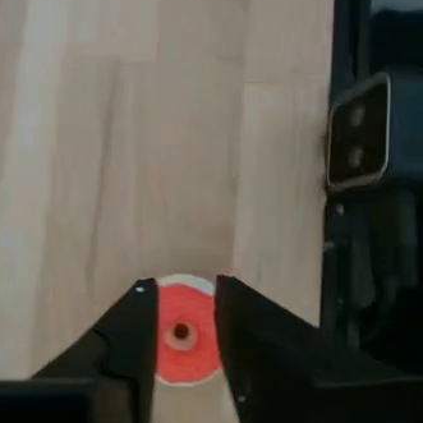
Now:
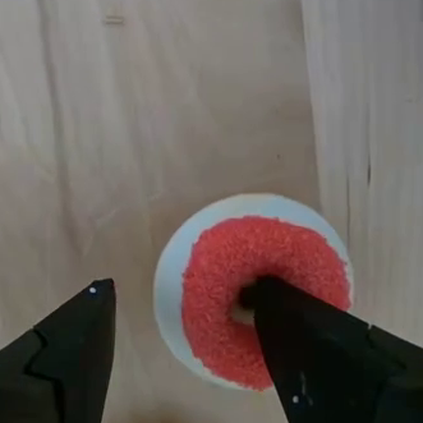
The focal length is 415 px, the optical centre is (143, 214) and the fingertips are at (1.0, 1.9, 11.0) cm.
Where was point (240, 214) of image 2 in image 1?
[184, 281]
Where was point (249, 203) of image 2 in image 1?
[190, 278]
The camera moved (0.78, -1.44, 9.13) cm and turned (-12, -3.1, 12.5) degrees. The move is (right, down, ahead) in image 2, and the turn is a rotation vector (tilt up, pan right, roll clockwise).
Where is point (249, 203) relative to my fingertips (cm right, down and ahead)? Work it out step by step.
In image 1: (190, 278)
Lens distortion: small
Without the rotation = (190, 278) rotated by (12, 3.1, -12.5) degrees = (216, 177)
Parallax in x = 216 - 249 = -33 px
Pixels from centre = 216 - 143 = 73 px
Depth = (focal length · move right - pixels from centre · move ahead) / parallax = (415 · 0.78 - 73 · 9.13) / (-33) = (323.7 - 666.49) / (-33) = -342.79 / (-33) = 10.4 cm
Right of the camera = (x - centre x) · depth / focal length = (249 - 143) · 10.4 / 415 = 2.7 cm
Down from the camera = (y - centre y) · depth / focal length = (203 - 214) · 10.4 / 415 = -0.3 cm
From the fingertips = (right, down, depth) - fingertips = (2.7, -0.3, 10.4) - (1.0, 1.9, 11.0) = (1.7, -2.2, -0.6) cm
If I closed now, would that point be between the fingertips? no
